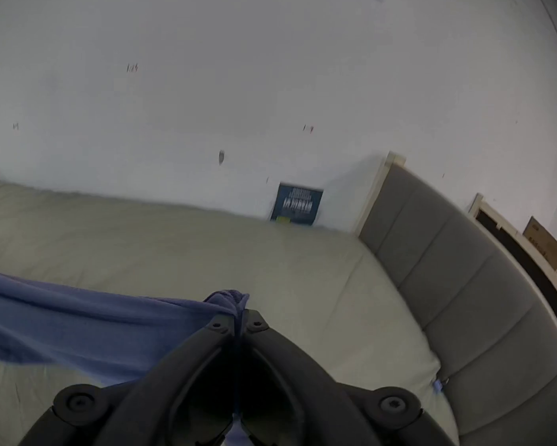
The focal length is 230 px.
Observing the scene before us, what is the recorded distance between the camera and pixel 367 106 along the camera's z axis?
2.289 ft

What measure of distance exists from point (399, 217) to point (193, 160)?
708mm

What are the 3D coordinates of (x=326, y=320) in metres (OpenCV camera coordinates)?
(0.113, 0.214, 0.470)

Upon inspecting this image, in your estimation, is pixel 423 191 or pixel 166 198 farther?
pixel 166 198

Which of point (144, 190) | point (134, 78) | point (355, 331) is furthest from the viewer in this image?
point (144, 190)

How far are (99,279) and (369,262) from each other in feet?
2.47

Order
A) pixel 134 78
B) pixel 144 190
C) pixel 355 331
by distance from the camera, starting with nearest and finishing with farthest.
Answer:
1. pixel 355 331
2. pixel 134 78
3. pixel 144 190

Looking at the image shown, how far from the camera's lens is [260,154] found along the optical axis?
74.2 cm

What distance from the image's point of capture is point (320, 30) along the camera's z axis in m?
0.54

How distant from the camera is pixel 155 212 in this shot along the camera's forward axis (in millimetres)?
649

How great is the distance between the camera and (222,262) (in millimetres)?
548

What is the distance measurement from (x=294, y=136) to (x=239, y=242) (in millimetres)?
396

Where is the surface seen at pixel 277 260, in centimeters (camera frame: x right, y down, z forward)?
(-0.1, 10.3, 60.8)

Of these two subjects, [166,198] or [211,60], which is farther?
[166,198]

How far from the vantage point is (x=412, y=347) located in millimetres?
415

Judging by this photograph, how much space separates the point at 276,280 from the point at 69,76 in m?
0.98

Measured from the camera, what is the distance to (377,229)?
2.487ft

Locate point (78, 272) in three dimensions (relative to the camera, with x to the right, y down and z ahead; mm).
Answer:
(-445, 119, 362)

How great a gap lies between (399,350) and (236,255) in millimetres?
468

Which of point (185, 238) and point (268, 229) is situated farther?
point (268, 229)

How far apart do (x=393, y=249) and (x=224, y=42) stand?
819mm

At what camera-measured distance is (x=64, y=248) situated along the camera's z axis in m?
0.39

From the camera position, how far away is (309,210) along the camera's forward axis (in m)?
0.89
